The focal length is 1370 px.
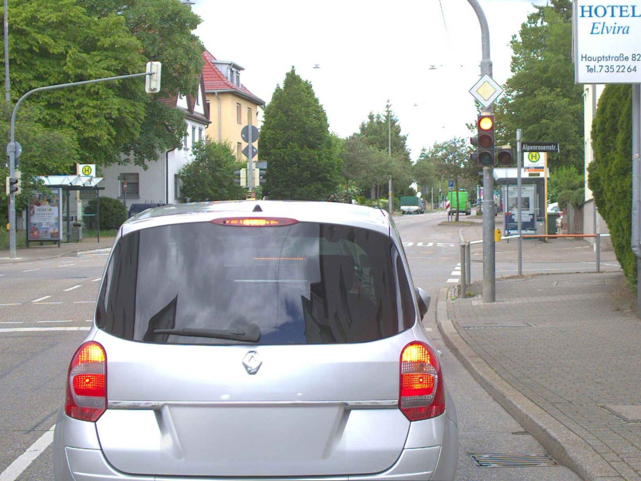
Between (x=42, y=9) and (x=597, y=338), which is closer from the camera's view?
(x=597, y=338)

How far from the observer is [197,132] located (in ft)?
249

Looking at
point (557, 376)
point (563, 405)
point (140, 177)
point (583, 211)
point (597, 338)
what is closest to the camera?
point (563, 405)

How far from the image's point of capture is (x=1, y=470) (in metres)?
8.15

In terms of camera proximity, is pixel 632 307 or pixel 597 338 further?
pixel 632 307

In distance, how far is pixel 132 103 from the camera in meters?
63.9

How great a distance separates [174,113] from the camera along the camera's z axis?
2761 inches

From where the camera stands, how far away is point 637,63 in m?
16.5

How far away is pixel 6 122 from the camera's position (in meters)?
50.7

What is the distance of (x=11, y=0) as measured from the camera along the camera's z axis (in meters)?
63.2

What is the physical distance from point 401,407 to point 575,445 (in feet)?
12.2

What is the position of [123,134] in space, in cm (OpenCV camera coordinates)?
(-911, -488, 6364)

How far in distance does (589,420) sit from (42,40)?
55.8 meters

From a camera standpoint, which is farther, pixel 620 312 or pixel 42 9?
pixel 42 9

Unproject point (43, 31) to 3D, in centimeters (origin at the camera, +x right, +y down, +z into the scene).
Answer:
(-1266, -946, 6261)

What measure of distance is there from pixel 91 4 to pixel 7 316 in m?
48.7

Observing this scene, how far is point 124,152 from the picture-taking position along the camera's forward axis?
6635cm

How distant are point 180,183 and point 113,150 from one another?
49.9ft

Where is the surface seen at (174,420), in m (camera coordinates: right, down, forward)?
(-0.56, 0.69, 5.31)

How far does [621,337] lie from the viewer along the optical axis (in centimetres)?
1519

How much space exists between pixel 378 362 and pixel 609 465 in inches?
122

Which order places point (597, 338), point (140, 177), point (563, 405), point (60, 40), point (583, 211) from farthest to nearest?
point (140, 177) → point (60, 40) → point (583, 211) → point (597, 338) → point (563, 405)

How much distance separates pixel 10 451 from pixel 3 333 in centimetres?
909
